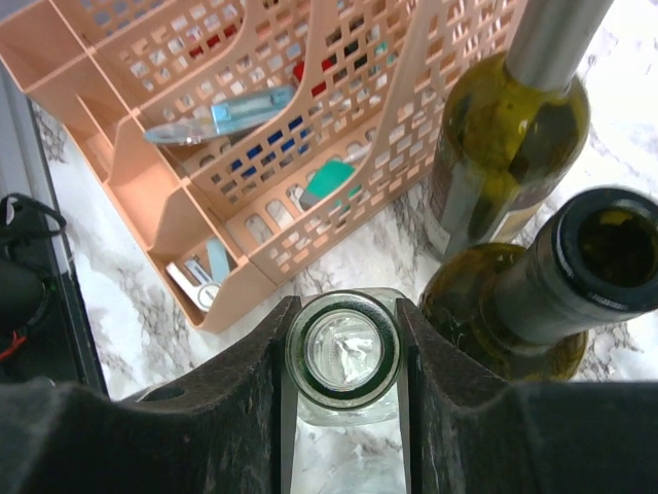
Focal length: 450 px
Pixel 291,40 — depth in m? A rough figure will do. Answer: In camera coordinates, pixel 291,40 has a depth of 0.41 m.
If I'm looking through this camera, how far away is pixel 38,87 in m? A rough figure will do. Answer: The image puts pixel 38,87 at a depth of 0.39 m.
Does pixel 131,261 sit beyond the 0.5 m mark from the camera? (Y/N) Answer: N
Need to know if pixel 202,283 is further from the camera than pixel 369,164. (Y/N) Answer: Y
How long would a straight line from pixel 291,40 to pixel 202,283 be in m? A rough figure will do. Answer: The actual distance between pixel 291,40 and pixel 202,283 is close to 0.23 m.
